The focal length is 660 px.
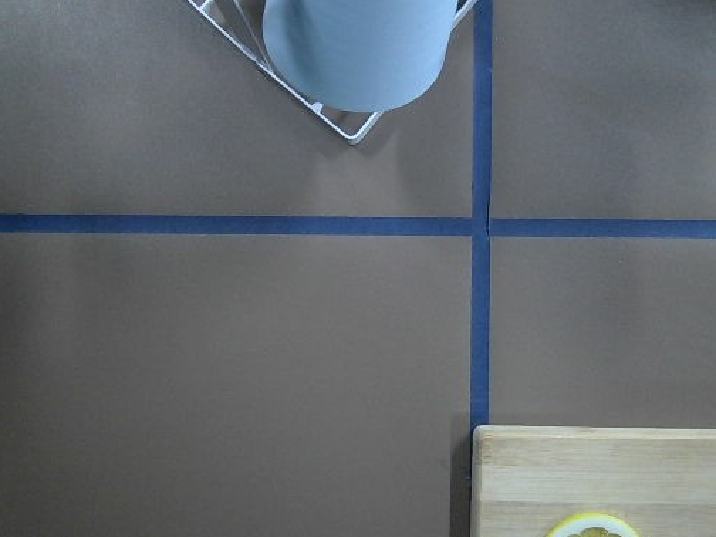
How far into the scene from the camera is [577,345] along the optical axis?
0.35 metres

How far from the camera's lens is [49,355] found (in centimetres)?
35.9

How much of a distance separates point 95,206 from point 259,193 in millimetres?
88

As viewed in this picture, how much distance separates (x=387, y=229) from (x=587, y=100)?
5.05 inches

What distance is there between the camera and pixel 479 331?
352 mm

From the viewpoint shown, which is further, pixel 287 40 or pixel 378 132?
pixel 378 132

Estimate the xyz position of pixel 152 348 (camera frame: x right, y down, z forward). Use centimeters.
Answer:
(-11.0, 4.3, 35.8)

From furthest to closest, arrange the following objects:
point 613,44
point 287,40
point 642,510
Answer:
point 613,44
point 642,510
point 287,40

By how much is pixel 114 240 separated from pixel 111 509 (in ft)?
0.47

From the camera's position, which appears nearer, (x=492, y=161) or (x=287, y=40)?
(x=287, y=40)

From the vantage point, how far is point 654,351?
34.8cm

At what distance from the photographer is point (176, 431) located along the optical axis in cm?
35.5

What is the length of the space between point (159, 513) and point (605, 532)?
234mm

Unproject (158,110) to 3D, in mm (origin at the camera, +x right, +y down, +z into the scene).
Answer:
(-107, -85, 362)

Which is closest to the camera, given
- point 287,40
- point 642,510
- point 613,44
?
point 287,40

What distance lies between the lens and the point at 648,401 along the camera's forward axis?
1.138 ft

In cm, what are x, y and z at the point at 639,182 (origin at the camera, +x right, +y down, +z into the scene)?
(15.1, -4.6, 35.2)

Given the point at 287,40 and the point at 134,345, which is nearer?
the point at 287,40

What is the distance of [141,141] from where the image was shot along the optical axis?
1.187 feet

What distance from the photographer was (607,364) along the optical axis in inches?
13.72

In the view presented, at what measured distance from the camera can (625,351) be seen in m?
0.35

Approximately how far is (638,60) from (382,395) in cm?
22.7

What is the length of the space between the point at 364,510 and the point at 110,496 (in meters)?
0.14
